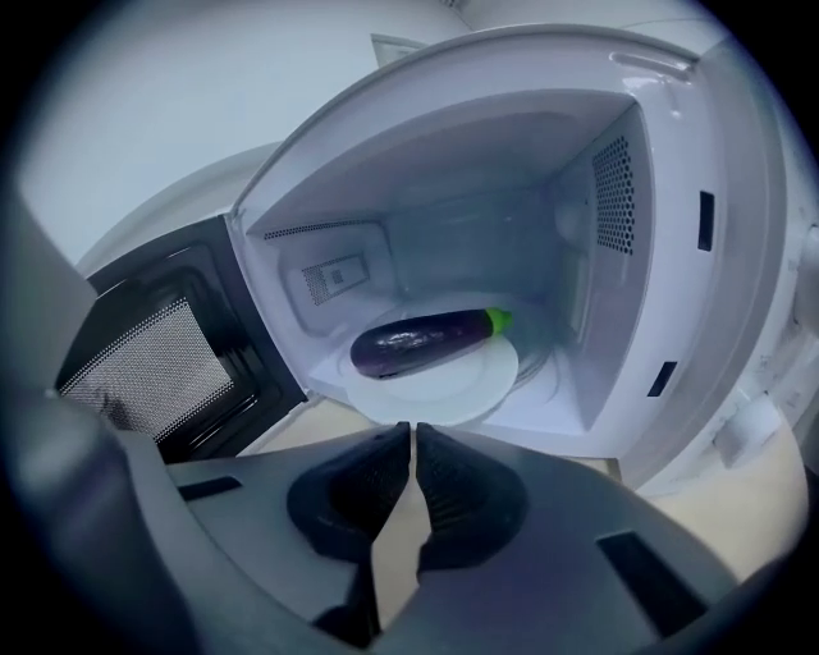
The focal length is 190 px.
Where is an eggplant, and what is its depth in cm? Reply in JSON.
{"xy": [411, 344], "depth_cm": 16.8}
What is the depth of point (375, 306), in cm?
35.4
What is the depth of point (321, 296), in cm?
25.6
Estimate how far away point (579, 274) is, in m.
0.120
